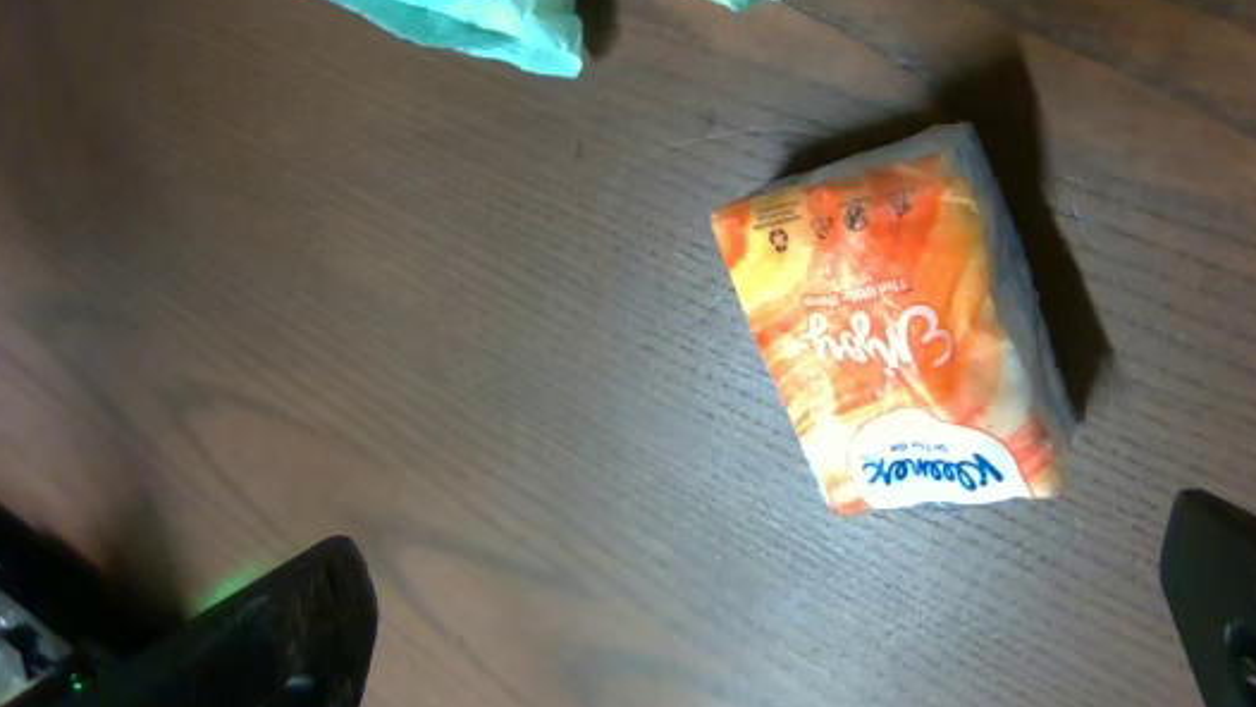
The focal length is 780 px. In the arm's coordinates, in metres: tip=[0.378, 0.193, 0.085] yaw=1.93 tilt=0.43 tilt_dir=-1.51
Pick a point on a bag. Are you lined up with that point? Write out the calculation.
Bag: at (879, 275)
Going straight down, the gripper lands at: (878, 385)
Error right in the picture ≈ -0.001 m
Error up in the picture ≈ 0.023 m
Picture right, in the arm's axes = (cos(yaw), sin(yaw)) = (cos(1.93), sin(1.93)) = (-0.352, 0.936)
Picture up, in the arm's axes = (-sin(yaw), cos(yaw)) = (-0.936, -0.352)
Move = error right × picture right + error up × picture up = -0.001 × (-0.352, 0.936) + 0.023 × (-0.936, -0.352) = (-0.021, -0.009) m
Target = tip + move = (0.378, 0.193) + (-0.021, -0.009) = (0.357, 0.184) m
Distance to move = √((-0.021)² + (-0.009)²) = 0.023 m
Lined up (within 0.02 m)? 0.023 ≥ 0.02, so no
